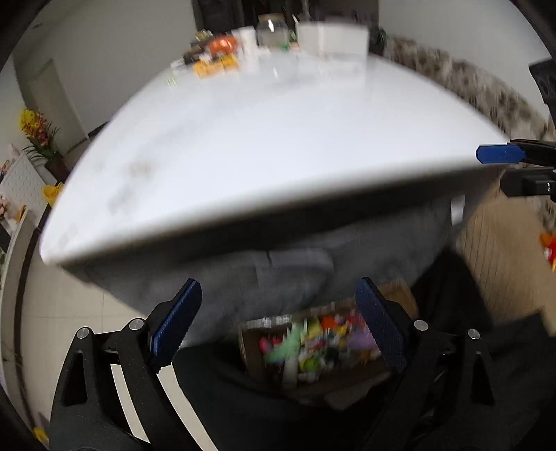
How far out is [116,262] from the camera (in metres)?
0.16

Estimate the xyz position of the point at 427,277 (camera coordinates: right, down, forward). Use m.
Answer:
(0.346, 0.123, 0.403)

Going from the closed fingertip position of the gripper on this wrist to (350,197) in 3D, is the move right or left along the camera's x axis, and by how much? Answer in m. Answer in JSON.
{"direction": "right", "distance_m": 0.058}

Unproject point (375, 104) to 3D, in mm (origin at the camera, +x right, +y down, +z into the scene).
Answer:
(124, -156, 224)

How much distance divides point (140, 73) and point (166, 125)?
3337 mm

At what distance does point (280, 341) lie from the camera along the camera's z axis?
1.811ft

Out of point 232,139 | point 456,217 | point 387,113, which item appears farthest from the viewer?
point 456,217

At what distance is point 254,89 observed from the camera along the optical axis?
0.28 m

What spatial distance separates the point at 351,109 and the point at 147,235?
24.3 cm

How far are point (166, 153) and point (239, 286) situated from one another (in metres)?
0.20

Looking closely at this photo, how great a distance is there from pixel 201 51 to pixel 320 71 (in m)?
0.63

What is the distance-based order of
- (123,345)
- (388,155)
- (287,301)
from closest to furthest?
(123,345)
(388,155)
(287,301)

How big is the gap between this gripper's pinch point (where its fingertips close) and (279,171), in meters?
0.08

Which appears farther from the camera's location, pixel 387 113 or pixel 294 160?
pixel 387 113

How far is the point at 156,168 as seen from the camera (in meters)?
0.17

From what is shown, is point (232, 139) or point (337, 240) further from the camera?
point (337, 240)

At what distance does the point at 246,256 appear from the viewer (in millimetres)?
228

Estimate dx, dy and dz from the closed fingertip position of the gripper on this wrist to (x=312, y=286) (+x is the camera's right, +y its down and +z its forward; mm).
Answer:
(53, 62, 199)

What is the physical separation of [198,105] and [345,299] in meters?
0.47

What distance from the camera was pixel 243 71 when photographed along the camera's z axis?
0.36 metres

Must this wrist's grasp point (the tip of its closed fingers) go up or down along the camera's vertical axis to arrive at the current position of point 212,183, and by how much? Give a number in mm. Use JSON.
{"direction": "up", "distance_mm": 66}

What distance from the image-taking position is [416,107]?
230 millimetres

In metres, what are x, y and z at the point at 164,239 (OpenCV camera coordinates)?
(-0.090, 0.011, 0.149)

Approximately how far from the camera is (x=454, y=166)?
15.8 centimetres

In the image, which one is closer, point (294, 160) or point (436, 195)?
point (294, 160)

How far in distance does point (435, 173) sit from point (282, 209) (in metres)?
0.15

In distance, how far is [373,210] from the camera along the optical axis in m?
0.20
